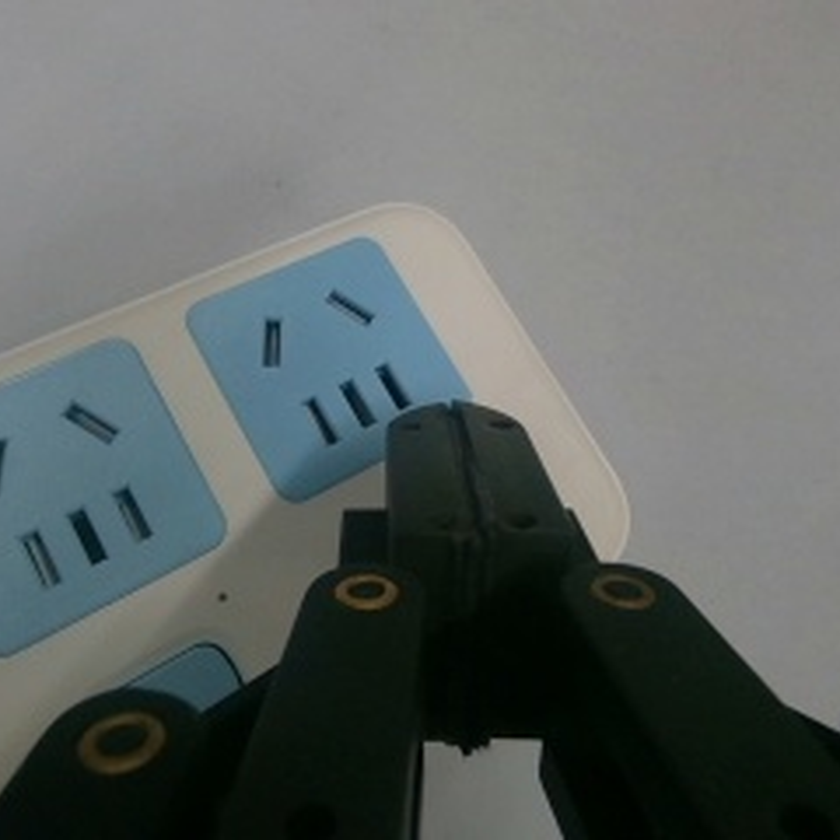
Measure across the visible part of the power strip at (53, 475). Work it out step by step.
Physical span ≈ 4.9 cm
Edges: (4, 353), (135, 674)
Span in the image = sqrt((135 - 4)^2 + (674 - 353)^2) = 347 px
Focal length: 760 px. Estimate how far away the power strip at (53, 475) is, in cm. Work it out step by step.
Depth = focal length * physical span / span in the image = 760 * 4.9 / 347 = 10.7 cm
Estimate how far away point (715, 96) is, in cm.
19.0
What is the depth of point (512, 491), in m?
0.08
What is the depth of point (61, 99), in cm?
15.7
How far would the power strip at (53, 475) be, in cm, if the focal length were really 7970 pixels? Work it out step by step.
Depth = focal length * physical span / span in the image = 7970 * 4.9 / 347 = 112.5 cm
